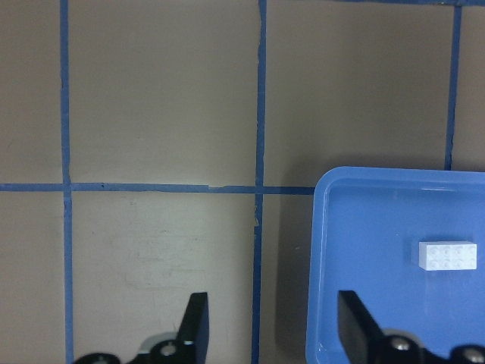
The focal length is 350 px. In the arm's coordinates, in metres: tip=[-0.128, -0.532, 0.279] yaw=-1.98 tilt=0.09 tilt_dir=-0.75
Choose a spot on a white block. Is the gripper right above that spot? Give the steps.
White block: at (438, 255)
Going straight down, the gripper lands at: (249, 223)
Offset right in the image ≈ 0.232 m
Offset up in the image ≈ -0.044 m
Image right, in the arm's axes = (cos(yaw), sin(yaw)) = (cos(-1.98), sin(-1.98)) = (-0.398, -0.917)
Image up, in the arm's axes = (-sin(yaw), cos(yaw)) = (0.917, -0.398)
Move = offset right · image right + offset up · image up = 0.232 · (-0.398, -0.917) + (-0.044) · (0.917, -0.398) = (-0.133, -0.195) m
New position = tip + move = (-0.128, -0.532) + (-0.133, -0.195) = (-0.261, -0.727) m
Length of the move = √((-0.133)² + (-0.195)²) = 0.236 m
Lined up (within 0.02 m)? 0.236 ≥ 0.02, so no
